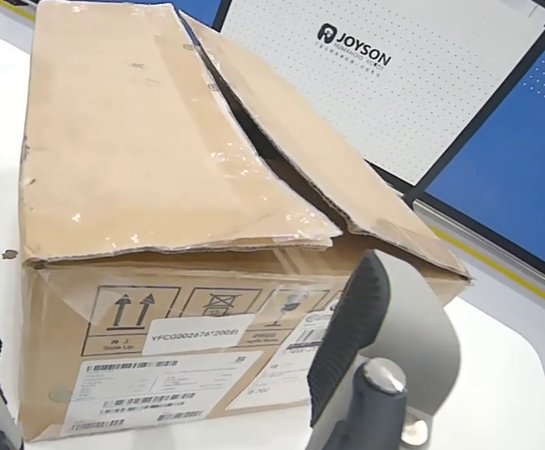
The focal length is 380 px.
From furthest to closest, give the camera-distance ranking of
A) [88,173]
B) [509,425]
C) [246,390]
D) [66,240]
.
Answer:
[509,425] > [246,390] > [88,173] > [66,240]

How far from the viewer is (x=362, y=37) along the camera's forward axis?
2.241m

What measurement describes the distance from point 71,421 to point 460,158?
2.584m

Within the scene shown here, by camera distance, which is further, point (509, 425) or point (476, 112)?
point (476, 112)

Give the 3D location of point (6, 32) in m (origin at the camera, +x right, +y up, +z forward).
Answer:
(-1.512, 1.116, 1.949)

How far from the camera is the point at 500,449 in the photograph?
405 millimetres

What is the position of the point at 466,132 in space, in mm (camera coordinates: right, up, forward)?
(1040, 485, 2386)

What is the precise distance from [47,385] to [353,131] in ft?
8.151

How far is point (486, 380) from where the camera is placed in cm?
47.7

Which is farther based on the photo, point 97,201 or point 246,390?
point 246,390

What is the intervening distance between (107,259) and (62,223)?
0.021 m

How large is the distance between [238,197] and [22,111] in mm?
431

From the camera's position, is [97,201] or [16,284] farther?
[16,284]

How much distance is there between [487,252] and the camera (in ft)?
8.384

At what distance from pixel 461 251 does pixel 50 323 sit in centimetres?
252.8

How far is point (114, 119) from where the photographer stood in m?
0.190

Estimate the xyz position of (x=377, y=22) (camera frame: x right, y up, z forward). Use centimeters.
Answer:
(53.8, 104.0, 219.3)

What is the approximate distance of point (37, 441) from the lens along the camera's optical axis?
0.203 metres

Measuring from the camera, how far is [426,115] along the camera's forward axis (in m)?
2.381

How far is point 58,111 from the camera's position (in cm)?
17.9

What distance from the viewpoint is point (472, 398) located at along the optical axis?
0.440m

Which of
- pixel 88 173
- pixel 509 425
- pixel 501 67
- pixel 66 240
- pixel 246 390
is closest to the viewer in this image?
pixel 66 240

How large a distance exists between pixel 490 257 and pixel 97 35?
2662 mm
